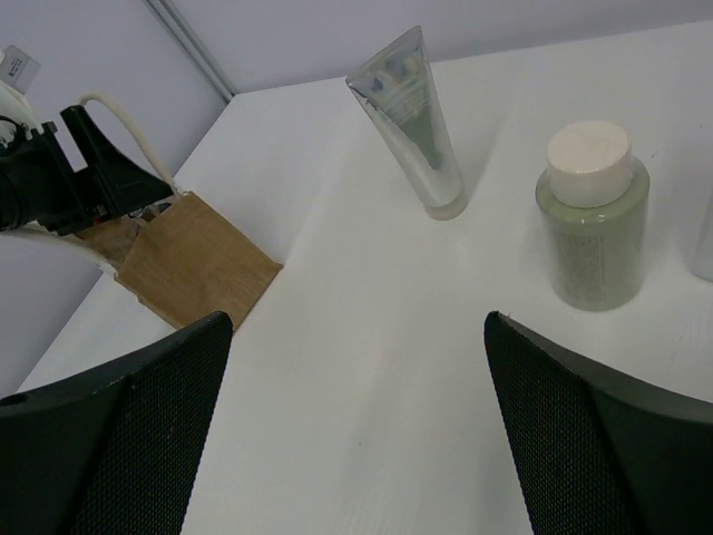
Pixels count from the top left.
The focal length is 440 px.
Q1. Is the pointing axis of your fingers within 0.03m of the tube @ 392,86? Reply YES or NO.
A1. NO

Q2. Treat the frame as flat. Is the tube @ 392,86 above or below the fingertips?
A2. In the frame, the tube @ 392,86 is above the fingertips.

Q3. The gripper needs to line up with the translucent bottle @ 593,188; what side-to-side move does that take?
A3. 14.1cm to the right, approximately.

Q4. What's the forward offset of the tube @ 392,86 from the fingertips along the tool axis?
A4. 26.9cm from the fingertips.

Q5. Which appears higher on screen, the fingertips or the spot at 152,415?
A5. The fingertips are higher in the 2D image.

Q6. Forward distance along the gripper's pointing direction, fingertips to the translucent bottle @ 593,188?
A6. Estimated 12.2cm.

